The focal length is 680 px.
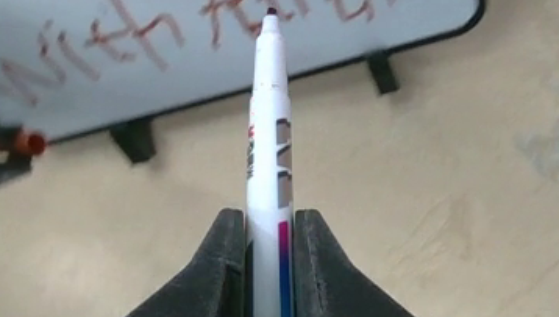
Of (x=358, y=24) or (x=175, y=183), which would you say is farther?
(x=175, y=183)

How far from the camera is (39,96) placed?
0.398 m

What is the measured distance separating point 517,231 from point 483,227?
0.019m

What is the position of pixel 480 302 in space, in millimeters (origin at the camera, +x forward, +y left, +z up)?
(388, -115, -82)

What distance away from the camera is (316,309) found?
89mm

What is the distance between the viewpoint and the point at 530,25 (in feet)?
1.282

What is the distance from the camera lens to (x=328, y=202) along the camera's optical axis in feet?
1.349

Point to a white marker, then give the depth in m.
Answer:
[272, 125], 0.156 m

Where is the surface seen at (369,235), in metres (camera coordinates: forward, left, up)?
(0.405, -0.053, -0.045)

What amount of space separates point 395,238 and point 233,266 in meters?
0.306

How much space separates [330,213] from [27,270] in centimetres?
20.8

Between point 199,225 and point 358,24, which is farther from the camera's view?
point 199,225

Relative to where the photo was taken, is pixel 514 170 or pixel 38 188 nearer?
pixel 514 170

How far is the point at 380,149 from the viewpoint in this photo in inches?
15.99

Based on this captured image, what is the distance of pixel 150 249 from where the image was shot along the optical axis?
43.5 cm

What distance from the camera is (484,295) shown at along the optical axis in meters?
0.388

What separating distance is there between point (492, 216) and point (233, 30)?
0.181 meters

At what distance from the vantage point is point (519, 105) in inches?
15.34
